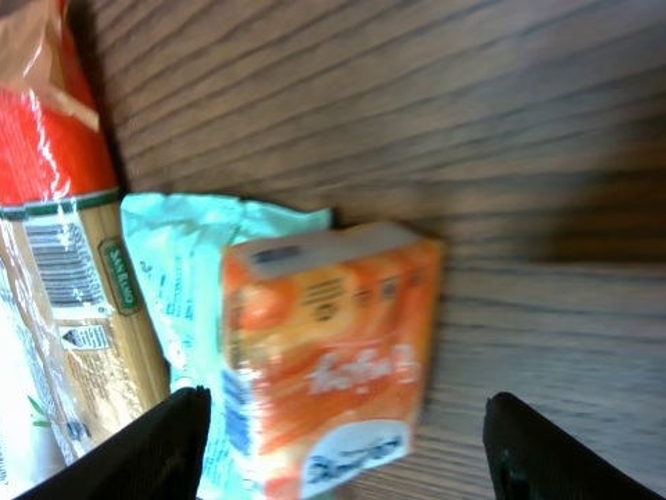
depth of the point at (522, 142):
110 millimetres.
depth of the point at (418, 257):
116 millimetres.
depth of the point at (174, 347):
163 millimetres.
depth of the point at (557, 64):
101 millimetres.
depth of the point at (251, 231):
143 millimetres.
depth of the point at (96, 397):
199 millimetres.
